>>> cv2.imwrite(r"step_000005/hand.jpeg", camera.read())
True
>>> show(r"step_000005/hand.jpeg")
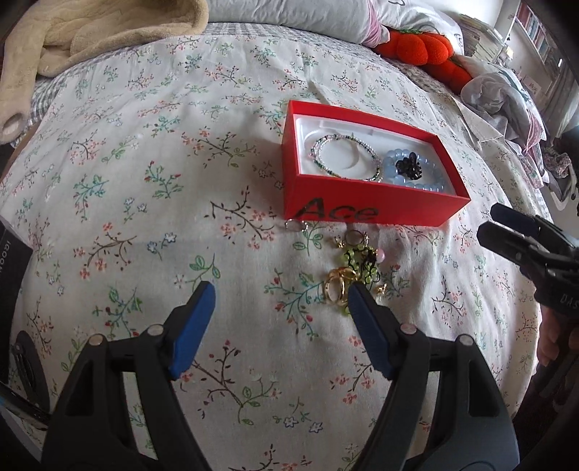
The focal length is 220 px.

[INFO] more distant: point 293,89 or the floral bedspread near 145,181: point 293,89
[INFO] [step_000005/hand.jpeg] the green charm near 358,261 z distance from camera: 176 mm
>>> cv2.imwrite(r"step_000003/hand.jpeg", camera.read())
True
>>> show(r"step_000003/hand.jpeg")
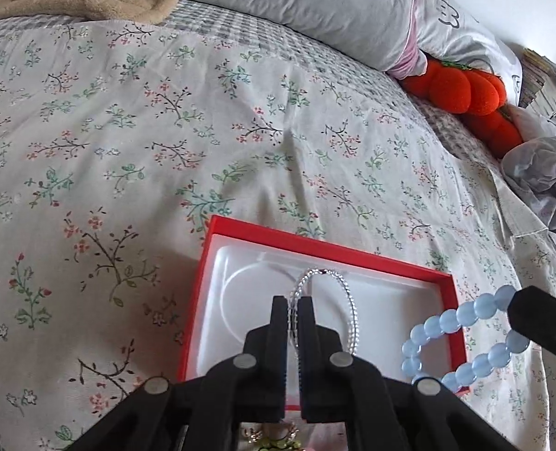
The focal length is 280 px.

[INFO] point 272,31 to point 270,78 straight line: 234 mm
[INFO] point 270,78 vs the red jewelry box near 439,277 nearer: the red jewelry box near 439,277
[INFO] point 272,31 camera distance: 457 mm
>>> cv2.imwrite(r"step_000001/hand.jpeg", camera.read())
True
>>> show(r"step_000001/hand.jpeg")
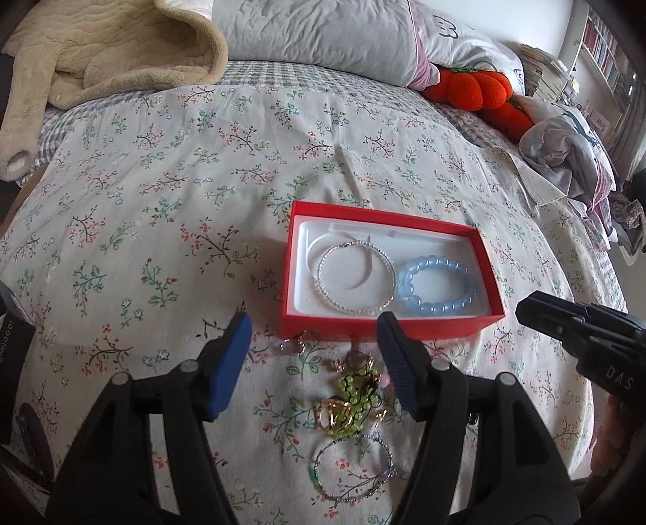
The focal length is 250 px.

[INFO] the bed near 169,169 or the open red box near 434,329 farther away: the bed
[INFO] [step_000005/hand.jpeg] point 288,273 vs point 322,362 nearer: point 322,362
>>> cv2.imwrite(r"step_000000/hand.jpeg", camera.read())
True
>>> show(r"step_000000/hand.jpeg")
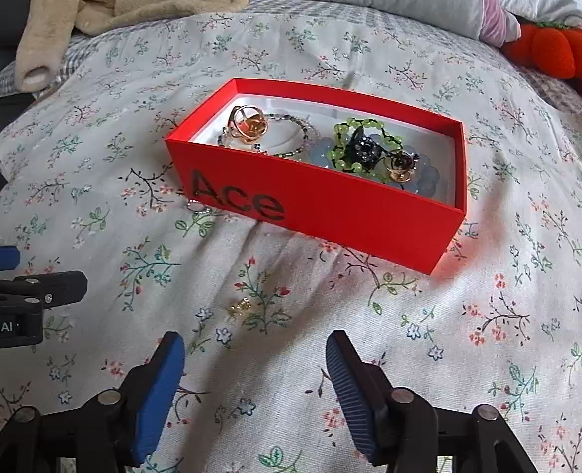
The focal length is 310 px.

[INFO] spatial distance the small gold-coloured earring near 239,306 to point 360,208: 85 mm
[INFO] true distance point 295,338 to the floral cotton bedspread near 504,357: 129 mm
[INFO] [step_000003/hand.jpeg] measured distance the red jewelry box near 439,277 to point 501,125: 774 mm
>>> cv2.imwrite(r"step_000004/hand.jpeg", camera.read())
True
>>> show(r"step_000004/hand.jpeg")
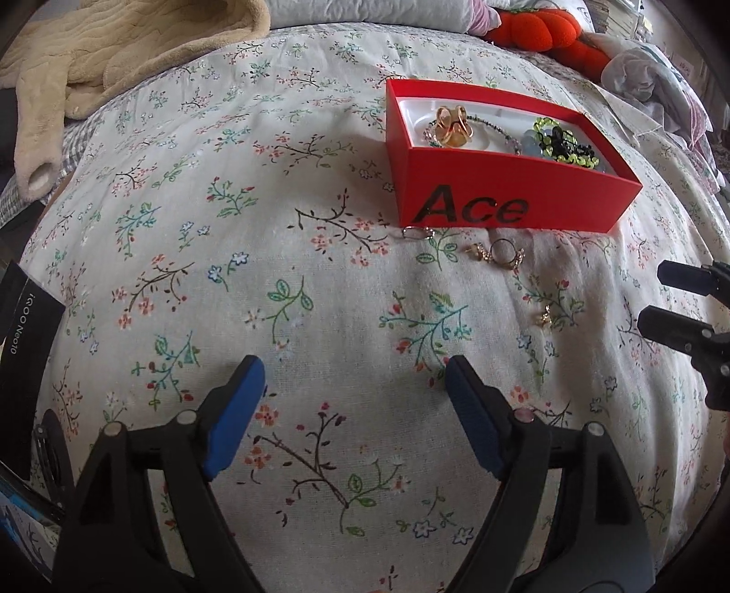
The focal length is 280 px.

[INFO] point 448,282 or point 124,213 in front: point 448,282
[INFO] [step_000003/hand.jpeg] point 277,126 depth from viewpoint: 319 mm
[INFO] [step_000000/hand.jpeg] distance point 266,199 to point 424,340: 123 mm
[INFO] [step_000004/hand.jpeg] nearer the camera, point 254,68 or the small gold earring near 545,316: the small gold earring near 545,316
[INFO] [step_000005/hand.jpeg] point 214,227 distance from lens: 160 mm
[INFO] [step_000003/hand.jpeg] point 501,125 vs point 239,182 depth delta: 377 mm
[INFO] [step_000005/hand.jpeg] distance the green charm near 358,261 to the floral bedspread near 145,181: 199 mm
